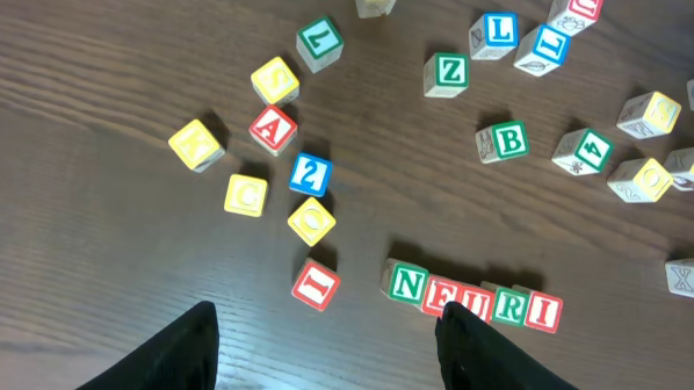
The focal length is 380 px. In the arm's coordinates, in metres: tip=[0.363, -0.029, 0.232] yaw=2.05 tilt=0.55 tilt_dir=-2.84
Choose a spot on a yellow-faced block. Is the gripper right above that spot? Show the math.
Yellow-faced block: pixel (311, 221)
Going straight down, the gripper lands at: (293, 251)
Error right in the picture ≈ 0.013 m
Error up in the picture ≈ 0.027 m
Picture right, in the arm's axes = (cos(yaw), sin(yaw)) = (cos(2.05), sin(2.05)) = (-0.461, 0.887)
Picture up, in the arm's axes = (-sin(yaw), cos(yaw)) = (-0.887, -0.461)
Move = error right × picture right + error up × picture up = 0.013 × (-0.461, 0.887) + 0.027 × (-0.887, -0.461) = (-0.030, -0.001) m
Target = tip + move = (0.363, -0.029) + (-0.030, -0.001) = (0.333, -0.030) m
Length of the move = √((-0.030)² + (-0.001)²) = 0.030 m
Lined up (within 0.02 m)? 0.030 ≥ 0.02, so no
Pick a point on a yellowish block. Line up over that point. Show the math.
Yellowish block: pixel (274, 80)
Going straight down, the gripper lands at: (293, 251)
Error right in the picture ≈ -0.019 m
Error up in the picture ≈ 0.141 m
Picture right, in the arm's axes = (cos(yaw), sin(yaw)) = (cos(2.05), sin(2.05)) = (-0.461, 0.887)
Picture up, in the arm's axes = (-sin(yaw), cos(yaw)) = (-0.887, -0.461)
Move = error right × picture right + error up × picture up = -0.019 × (-0.461, 0.887) + 0.141 × (-0.887, -0.461) = (-0.116, -0.082) m
Target = tip + move = (0.363, -0.029) + (-0.116, -0.082) = (0.247, -0.111) m
Length of the move = √((-0.116)² + (-0.082)²) = 0.142 m
Lined up already (within 0.02 m)? 0.142 ≥ 0.02, so no
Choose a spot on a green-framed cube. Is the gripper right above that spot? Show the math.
Green-framed cube: pixel (318, 37)
Going straight down, the gripper lands at: (293, 251)
Error right in the picture ≈ 0.017 m
Error up in the picture ≈ 0.180 m
Picture right, in the arm's axes = (cos(yaw), sin(yaw)) = (cos(2.05), sin(2.05)) = (-0.461, 0.887)
Picture up, in the arm's axes = (-sin(yaw), cos(yaw)) = (-0.887, -0.461)
Move = error right × picture right + error up × picture up = 0.017 × (-0.461, 0.887) + 0.180 × (-0.887, -0.461) = (-0.167, -0.068) m
Target = tip + move = (0.363, -0.029) + (-0.167, -0.068) = (0.196, -0.097) m
Length of the move = √((-0.167)² + (-0.068)²) = 0.180 m
Lined up (within 0.02 m)? 0.180 ≥ 0.02, so no
